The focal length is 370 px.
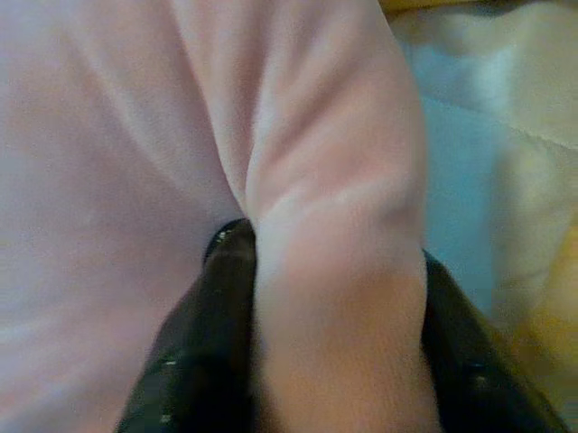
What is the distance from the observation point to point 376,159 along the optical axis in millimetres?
73

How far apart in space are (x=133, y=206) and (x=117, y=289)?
22 millimetres

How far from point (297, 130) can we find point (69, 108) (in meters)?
0.057

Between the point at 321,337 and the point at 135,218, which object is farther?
the point at 135,218

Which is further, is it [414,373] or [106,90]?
[106,90]

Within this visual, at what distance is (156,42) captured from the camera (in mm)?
87

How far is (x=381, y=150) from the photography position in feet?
0.243

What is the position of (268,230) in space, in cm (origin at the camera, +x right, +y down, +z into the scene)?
(-0.4, 0.4, 7.6)

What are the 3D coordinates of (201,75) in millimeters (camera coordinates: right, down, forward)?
(-20, -32, 84)

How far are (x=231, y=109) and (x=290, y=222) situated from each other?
0.030 metres

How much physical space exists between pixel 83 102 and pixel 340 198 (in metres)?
0.067

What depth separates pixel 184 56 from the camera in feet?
0.283

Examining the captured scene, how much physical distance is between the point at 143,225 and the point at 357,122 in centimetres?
5.9

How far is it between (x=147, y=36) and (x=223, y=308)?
67 millimetres

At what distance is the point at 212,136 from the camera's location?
91 millimetres

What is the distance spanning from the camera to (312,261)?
0.216 ft

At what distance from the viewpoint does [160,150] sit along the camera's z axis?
0.090 m

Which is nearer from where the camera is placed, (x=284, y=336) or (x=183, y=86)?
(x=284, y=336)

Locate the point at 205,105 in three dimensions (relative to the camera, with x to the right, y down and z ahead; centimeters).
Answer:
(-2.0, -2.5, 8.7)

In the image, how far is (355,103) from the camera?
0.078 m

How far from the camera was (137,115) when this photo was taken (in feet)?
0.285
